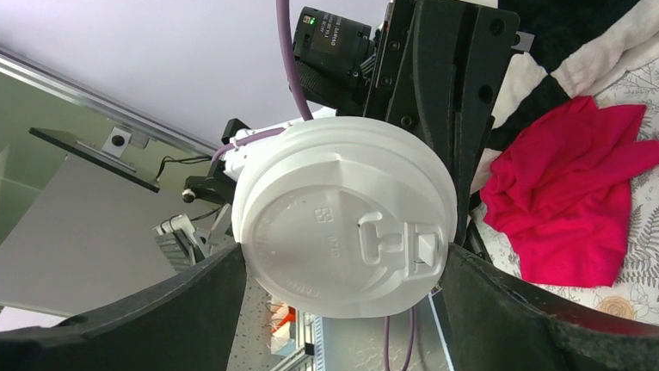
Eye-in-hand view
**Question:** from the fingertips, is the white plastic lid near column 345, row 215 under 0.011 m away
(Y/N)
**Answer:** N

